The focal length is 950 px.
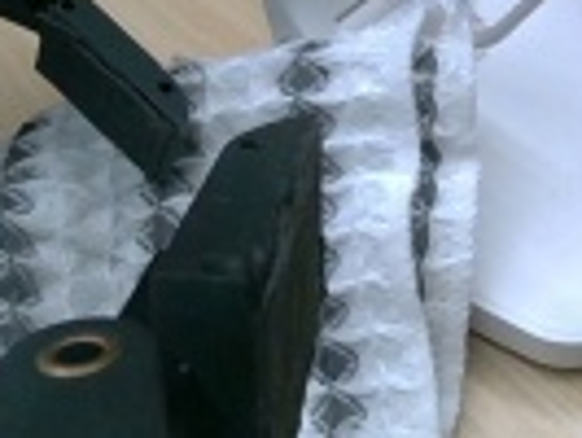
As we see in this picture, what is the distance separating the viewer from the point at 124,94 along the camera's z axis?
0.206 m

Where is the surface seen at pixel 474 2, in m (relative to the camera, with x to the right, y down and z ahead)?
(0.055, -0.065, 0.275)

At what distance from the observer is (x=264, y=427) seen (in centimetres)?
7.5

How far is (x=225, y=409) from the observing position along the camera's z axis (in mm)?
74

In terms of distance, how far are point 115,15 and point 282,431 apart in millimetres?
286

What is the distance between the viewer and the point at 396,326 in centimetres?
19.8

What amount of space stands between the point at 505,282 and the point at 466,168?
0.087ft

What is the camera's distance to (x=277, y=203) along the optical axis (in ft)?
0.270

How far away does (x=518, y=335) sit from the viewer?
0.652 feet

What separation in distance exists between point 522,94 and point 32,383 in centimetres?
20.2

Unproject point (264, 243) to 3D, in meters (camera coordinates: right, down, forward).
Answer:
(-0.002, 0.002, 0.076)

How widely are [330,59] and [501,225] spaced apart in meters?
0.055

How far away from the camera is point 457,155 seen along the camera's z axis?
0.203m

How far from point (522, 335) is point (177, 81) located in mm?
92

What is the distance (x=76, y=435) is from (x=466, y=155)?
0.497 ft

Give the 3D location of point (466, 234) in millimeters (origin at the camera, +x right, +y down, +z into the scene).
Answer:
(37, 3, 200)

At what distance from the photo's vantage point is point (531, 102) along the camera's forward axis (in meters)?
0.245

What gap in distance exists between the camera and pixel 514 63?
258 millimetres
